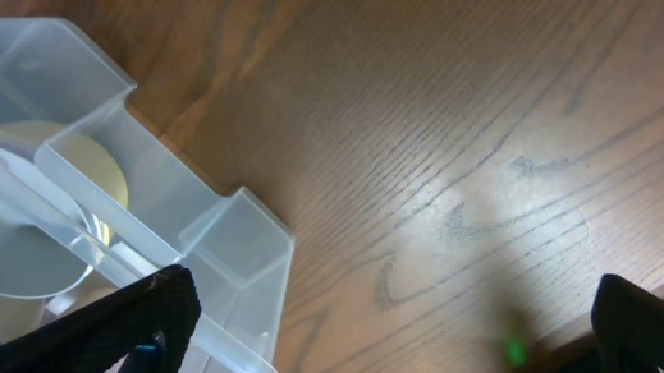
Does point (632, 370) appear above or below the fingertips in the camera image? Below
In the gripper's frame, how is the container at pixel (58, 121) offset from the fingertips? Left by 9.6 inches, then down by 1.3 inches, then forward by 8.2 inches
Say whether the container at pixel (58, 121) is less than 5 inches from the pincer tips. Nope
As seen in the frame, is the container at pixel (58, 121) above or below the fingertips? Above
